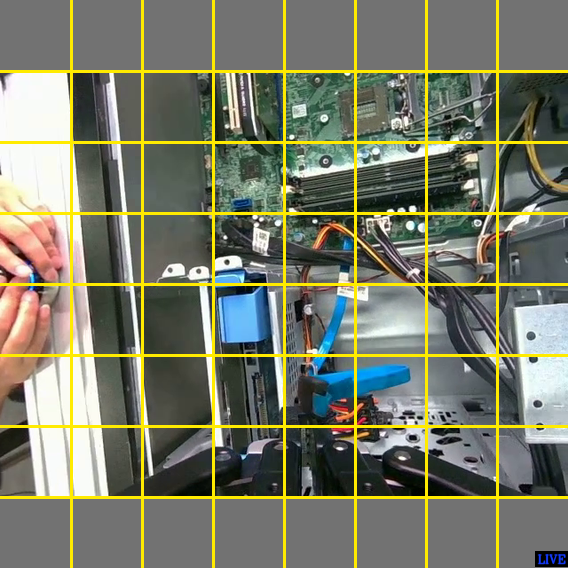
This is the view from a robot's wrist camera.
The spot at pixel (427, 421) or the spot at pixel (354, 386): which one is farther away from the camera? spot at pixel (427, 421)
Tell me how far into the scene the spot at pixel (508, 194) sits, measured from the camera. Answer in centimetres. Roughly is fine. 29
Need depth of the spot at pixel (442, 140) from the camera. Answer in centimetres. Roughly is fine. 29
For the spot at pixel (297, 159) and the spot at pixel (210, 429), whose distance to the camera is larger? spot at pixel (297, 159)
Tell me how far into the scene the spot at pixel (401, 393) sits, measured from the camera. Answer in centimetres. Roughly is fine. 33
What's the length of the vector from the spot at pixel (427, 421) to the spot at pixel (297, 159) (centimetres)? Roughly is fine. 26
